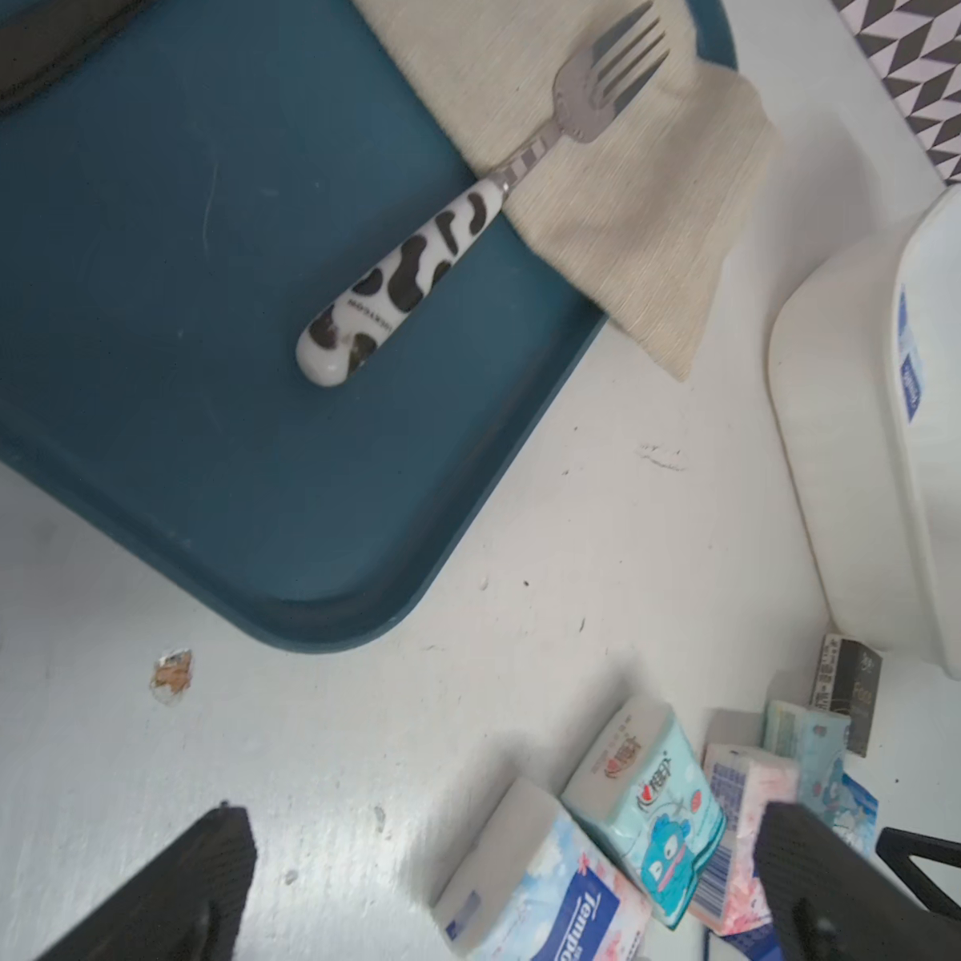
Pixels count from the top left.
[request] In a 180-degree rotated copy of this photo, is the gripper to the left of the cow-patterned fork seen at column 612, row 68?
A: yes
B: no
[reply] B: no
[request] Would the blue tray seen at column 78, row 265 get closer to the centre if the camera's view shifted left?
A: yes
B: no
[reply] A: yes
